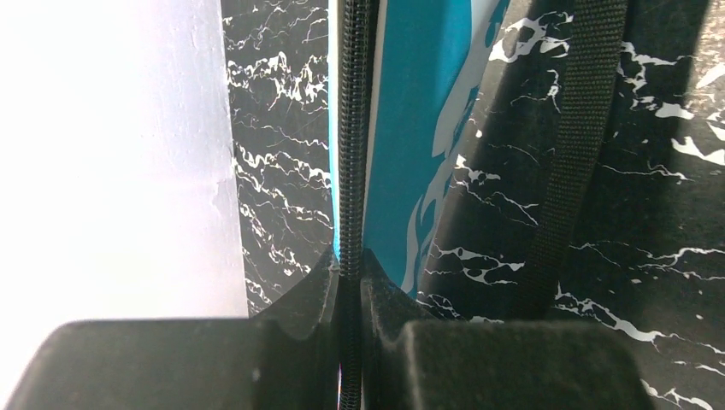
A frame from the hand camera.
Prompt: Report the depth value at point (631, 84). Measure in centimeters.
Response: 19.2 centimeters.

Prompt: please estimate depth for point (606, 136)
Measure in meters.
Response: 0.206 meters.

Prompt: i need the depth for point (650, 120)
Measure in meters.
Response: 0.189 meters.

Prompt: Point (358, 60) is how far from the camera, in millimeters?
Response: 81 millimeters.

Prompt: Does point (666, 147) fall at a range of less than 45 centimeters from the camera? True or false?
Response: True.

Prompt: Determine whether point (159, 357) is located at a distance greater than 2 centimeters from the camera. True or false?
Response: True.

